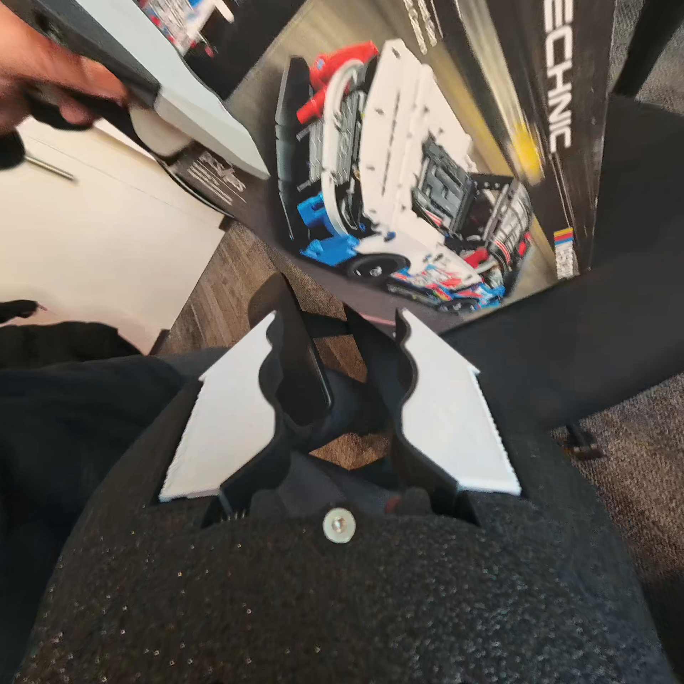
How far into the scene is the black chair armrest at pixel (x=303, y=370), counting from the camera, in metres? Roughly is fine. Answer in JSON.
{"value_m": 0.38}
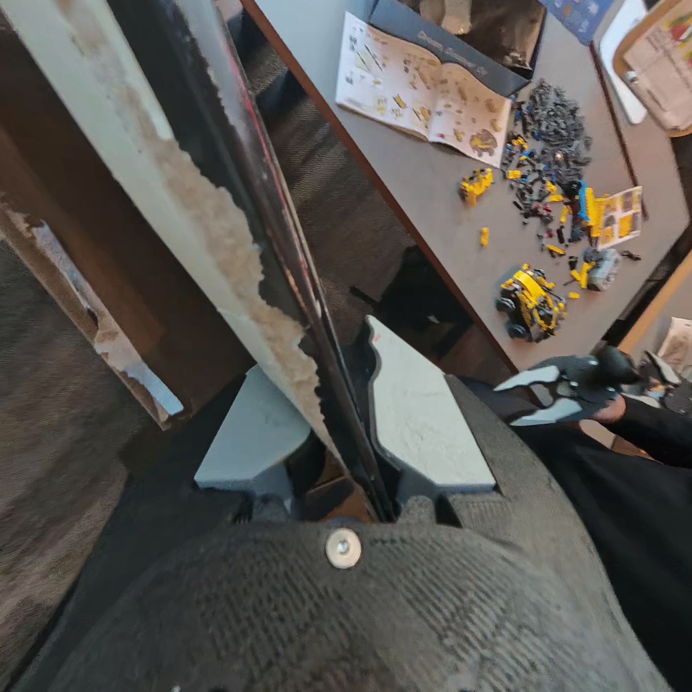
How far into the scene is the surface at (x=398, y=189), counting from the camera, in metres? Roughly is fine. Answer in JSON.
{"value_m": 0.54}
